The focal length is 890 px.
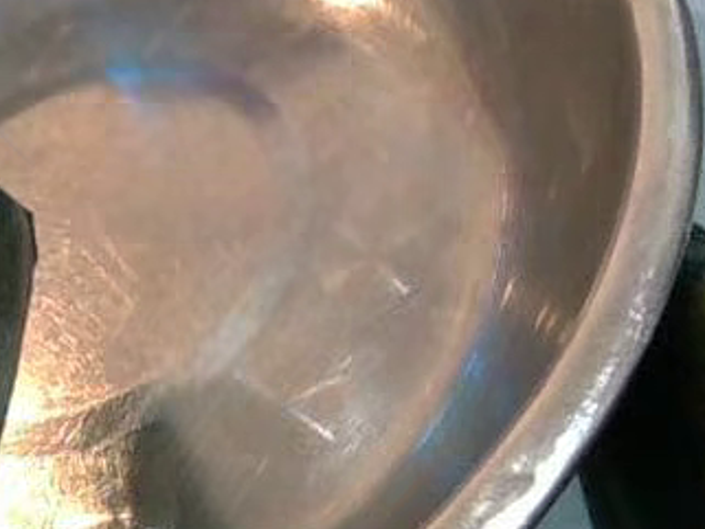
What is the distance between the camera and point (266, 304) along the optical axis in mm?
127

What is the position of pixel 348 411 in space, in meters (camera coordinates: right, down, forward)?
(-0.001, 0.018, 0.115)

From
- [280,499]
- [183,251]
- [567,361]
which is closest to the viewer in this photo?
[567,361]

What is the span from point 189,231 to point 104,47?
0.165 ft

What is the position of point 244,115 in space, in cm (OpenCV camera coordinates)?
(-1.8, -2.5, 15.0)

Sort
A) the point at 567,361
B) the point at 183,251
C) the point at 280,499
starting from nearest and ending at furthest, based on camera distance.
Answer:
the point at 567,361, the point at 280,499, the point at 183,251

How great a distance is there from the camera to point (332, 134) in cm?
14.2

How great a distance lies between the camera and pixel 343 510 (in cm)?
10.7

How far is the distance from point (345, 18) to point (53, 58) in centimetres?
5.8

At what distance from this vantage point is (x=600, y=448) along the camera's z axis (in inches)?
3.39

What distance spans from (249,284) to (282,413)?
0.073 feet

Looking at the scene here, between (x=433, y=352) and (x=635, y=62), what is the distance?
43 mm

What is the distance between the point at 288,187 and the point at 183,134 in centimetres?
2.5

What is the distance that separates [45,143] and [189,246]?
0.04 metres

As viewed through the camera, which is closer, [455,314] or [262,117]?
[455,314]

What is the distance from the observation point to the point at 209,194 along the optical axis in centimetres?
14.3

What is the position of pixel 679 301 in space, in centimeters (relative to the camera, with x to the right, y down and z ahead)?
(2.7, 0.3, 7.9)

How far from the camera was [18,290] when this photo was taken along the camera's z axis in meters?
0.10

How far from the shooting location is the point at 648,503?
0.08 meters

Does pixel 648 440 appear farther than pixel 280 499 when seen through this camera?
No

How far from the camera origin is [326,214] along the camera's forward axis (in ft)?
0.44

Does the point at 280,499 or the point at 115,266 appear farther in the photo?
the point at 115,266

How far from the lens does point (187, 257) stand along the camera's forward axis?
136 millimetres
